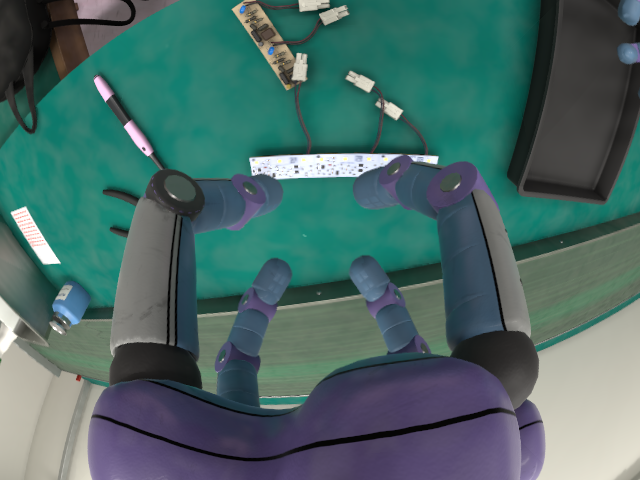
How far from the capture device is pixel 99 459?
0.024 m

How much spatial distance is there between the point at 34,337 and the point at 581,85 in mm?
1062

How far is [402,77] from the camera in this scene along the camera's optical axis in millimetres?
209

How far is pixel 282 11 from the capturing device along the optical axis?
170mm

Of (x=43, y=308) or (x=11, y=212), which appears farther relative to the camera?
(x=43, y=308)

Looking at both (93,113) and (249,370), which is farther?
(93,113)

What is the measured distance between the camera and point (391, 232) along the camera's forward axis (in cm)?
32.4

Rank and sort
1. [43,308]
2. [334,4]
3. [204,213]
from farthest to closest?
[43,308] → [334,4] → [204,213]

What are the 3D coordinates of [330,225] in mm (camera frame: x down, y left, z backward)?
(-17, -12, -315)

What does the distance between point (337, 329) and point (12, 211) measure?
63.3cm

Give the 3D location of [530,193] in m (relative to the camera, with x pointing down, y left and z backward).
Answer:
(-0.053, -0.240, -0.246)

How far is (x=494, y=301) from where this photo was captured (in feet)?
0.172

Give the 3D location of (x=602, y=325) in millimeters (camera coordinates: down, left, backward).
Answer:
(333, -1099, -620)

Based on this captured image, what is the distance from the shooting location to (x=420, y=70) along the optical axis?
0.203 metres

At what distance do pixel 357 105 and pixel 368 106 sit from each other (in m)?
0.010

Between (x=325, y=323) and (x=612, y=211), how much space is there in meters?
0.577

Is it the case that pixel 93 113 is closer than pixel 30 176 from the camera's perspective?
Yes

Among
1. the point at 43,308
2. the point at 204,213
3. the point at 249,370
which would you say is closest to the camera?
the point at 204,213

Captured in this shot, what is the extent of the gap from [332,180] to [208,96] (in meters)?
0.150

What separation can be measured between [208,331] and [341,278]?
0.241m

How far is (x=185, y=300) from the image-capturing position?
0.204ft

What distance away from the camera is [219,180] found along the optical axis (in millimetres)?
109

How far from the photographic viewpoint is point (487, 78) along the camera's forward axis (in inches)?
7.92
